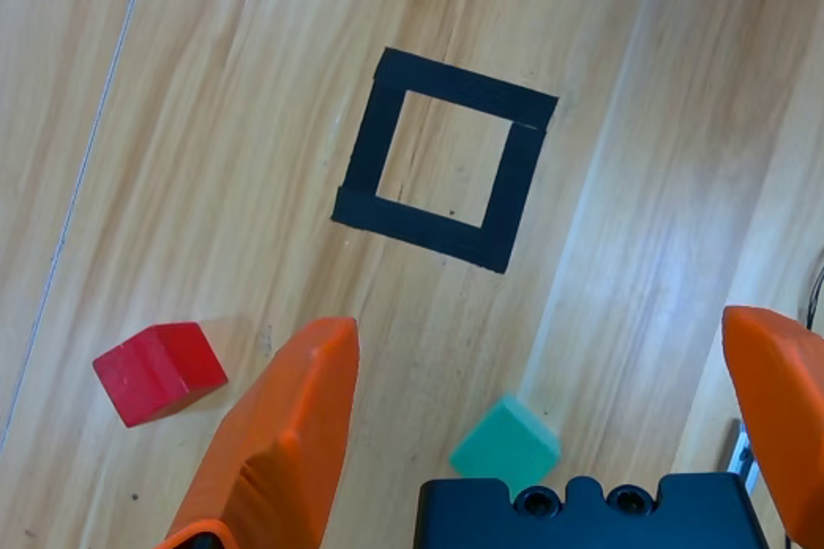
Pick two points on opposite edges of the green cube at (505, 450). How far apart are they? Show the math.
Actual size ≈ 4.1 cm
Edges: (476, 425), (541, 480)
Size in pixels = √((541 − 476)² + (480 − 425)²) = 85 px
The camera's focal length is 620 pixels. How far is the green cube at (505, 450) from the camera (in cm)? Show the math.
Depth = focal length × actual size / size in pixels = 620 × 4.1 / 85 = 29.9 cm
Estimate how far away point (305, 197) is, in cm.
35.3
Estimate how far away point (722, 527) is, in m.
0.075
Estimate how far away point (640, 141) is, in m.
0.338
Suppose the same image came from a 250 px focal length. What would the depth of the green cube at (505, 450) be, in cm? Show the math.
Depth = focal length × actual size / size in pixels = 250 × 4.1 / 85 = 12.1 cm
